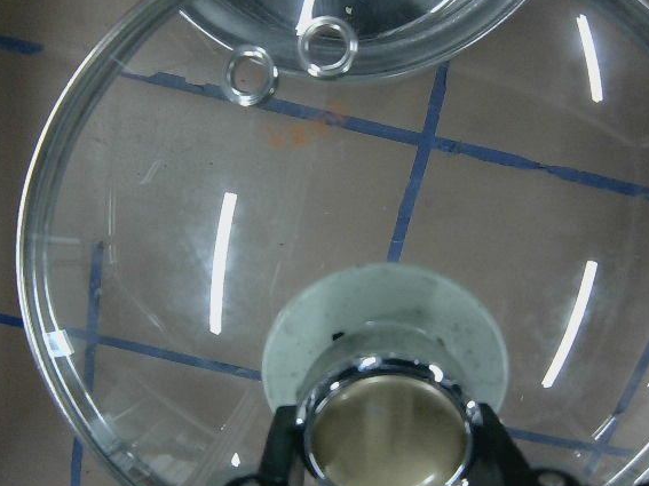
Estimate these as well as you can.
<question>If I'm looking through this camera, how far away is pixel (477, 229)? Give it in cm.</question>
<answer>42.2 cm</answer>
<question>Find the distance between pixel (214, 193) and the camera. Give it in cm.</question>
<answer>43.1 cm</answer>
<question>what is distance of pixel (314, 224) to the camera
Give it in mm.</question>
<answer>432 mm</answer>
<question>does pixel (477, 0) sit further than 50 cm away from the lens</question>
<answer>No</answer>
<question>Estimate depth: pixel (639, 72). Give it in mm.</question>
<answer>376 mm</answer>
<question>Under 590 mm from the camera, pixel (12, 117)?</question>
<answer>Yes</answer>
